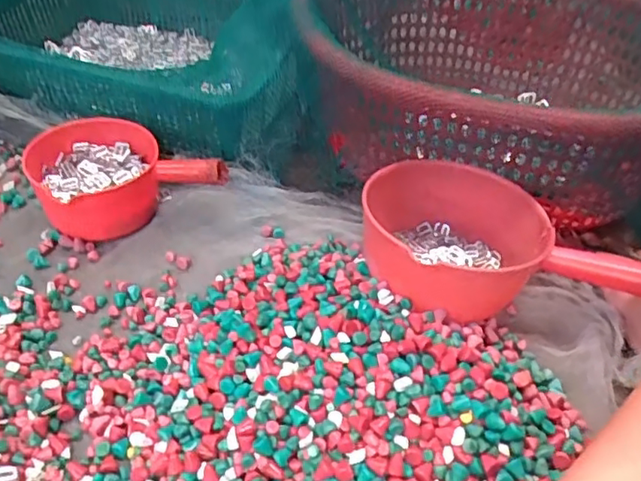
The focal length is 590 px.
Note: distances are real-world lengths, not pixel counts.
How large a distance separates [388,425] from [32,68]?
601 mm

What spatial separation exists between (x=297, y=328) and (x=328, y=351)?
3.7 cm

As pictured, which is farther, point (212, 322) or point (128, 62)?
point (128, 62)

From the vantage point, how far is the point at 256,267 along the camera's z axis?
644 mm

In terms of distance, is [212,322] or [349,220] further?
[349,220]

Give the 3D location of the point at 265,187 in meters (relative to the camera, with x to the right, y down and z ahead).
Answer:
(-0.068, -0.065, 0.726)

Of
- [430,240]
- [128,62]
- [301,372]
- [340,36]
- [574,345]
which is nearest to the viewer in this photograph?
[301,372]

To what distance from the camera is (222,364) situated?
53.5cm

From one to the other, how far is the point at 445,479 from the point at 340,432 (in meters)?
0.091

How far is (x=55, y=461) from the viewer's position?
1.616 ft

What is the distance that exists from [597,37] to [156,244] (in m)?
0.656

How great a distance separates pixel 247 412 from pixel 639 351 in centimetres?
36.8

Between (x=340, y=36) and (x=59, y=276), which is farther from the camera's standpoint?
(x=340, y=36)

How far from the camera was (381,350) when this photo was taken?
1.723 ft

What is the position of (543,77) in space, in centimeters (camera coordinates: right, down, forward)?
(33.9, -24.9, 89.3)

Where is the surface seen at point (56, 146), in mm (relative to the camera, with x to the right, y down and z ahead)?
(-317, -113, 707)

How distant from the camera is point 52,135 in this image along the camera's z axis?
696mm

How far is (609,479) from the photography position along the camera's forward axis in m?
0.300

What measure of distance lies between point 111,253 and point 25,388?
0.578ft

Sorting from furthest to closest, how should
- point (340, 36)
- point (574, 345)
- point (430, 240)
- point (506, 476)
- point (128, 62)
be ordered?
point (128, 62), point (340, 36), point (430, 240), point (574, 345), point (506, 476)

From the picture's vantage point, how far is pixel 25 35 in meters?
0.937

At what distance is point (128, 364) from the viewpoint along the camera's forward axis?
0.557 m

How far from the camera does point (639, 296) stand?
0.538 meters
